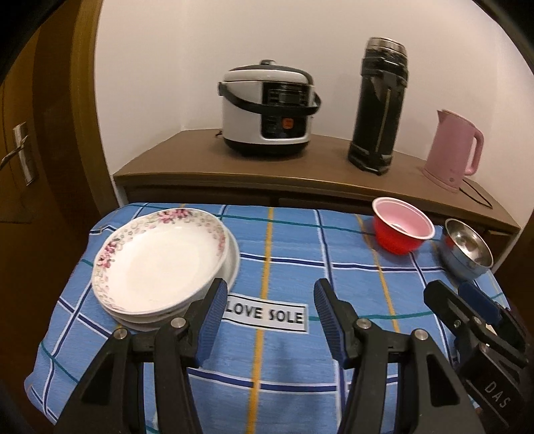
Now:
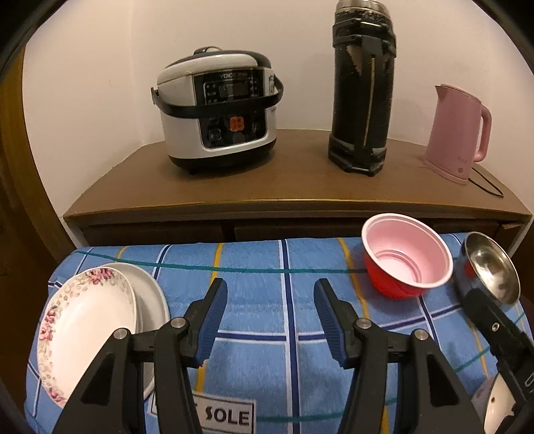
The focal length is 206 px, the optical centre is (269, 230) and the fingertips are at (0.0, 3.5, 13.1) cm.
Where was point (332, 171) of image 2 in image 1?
[351, 168]
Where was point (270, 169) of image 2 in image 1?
[306, 161]
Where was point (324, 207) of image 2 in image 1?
[348, 190]
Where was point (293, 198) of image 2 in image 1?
[327, 180]
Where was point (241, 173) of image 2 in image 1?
[283, 161]
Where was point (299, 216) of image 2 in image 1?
[329, 195]
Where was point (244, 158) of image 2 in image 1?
[286, 150]
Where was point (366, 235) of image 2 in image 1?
[376, 207]
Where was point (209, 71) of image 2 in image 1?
[274, 81]
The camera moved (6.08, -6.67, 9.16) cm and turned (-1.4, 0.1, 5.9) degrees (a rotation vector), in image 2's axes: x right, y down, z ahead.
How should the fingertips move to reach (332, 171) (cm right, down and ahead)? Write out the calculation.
Same point in image 1: (351, 168)
Lens distortion: too large to triangulate
Depth ≈ 32.2 cm
Right of the camera ≈ 10.5 cm
Down from the camera ≈ -9.7 cm
Offset = (right, down, depth) − fingertips = (10.5, -9.7, 32.2) − (0.0, 3.5, 13.1) = (10.5, -13.2, 19.1) cm
Between the fingers? no
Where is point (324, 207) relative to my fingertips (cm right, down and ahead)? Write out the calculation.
Same point in image 1: (348, 190)
Lens distortion: too large to triangulate
Depth ≈ 26.0 cm
Right of the camera ≈ 7.3 cm
Down from the camera ≈ -2.9 cm
Offset = (right, down, depth) − fingertips = (7.3, -2.9, 26.0) − (0.0, 3.5, 13.1) = (7.3, -6.4, 12.9) cm
Between the fingers? no
